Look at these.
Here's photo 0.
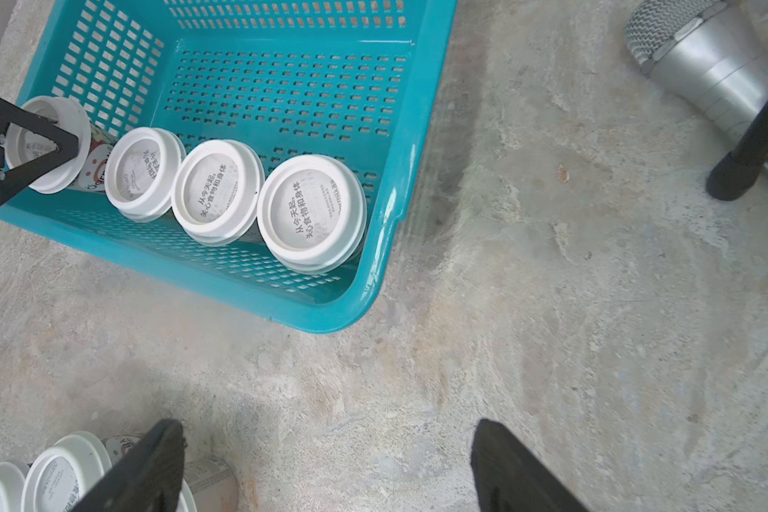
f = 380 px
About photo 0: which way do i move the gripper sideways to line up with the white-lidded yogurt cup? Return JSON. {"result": "left"}
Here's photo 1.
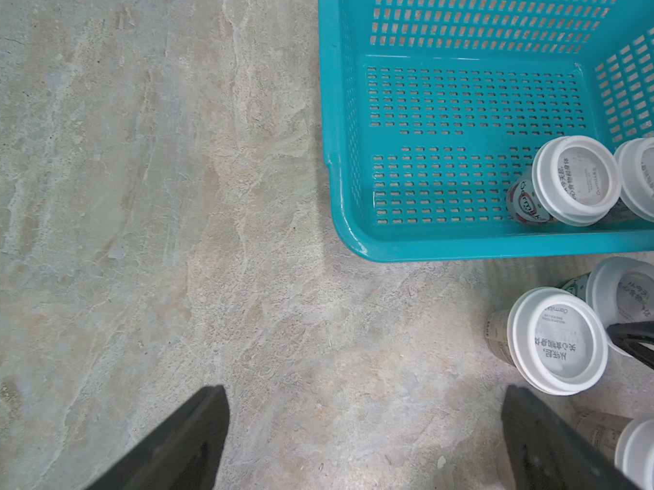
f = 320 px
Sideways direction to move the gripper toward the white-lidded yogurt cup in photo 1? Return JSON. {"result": "right"}
